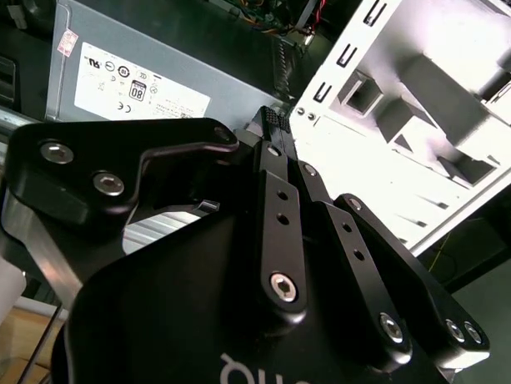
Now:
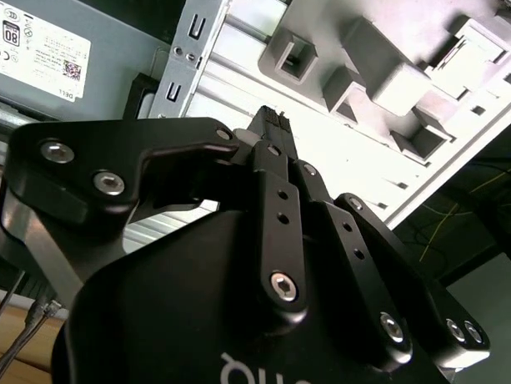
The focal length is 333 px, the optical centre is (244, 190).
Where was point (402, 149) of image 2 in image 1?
[452, 176]
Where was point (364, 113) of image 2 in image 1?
[417, 142]
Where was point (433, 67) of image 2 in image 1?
[487, 100]
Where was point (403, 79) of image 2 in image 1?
[488, 130]
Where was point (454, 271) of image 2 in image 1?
[464, 276]
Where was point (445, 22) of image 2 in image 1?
[501, 60]
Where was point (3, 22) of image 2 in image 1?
[133, 81]
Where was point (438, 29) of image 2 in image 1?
[494, 66]
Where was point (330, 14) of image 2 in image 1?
[391, 52]
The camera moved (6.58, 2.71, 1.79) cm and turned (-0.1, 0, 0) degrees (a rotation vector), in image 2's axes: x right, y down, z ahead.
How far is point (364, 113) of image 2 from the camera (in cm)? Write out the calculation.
In image 1: (417, 142)
Lens distortion: small
Corrected for the turn = (417, 142) rotated by (0.1, 0, 0) degrees = (417, 141)
Parallax in x = 417 - 364 = 53 px
Pixels from centre = 417 - 244 = 173 px
Depth = (focal length * move right - pixels from centre * move ahead) / parallax = (333 * 6.58 - 173 * 1.79) / 53 = (2191.14 - 309.67) / 53 = 1881.47 / 53 = 35.5 cm
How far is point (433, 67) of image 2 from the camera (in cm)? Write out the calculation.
In image 1: (487, 100)
Lens distortion: small
Corrected for the turn = (487, 100) rotated by (0.1, 0, 0) degrees = (487, 99)
Parallax in x = 487 - 433 = 54 px
Pixels from centre = 487 - 244 = 243 px
Depth = (focal length * move right - pixels from centre * move ahead) / parallax = (333 * 6.58 - 243 * 1.79) / 54 = (2191.14 - 434.97) / 54 = 1756.17 / 54 = 32.5 cm
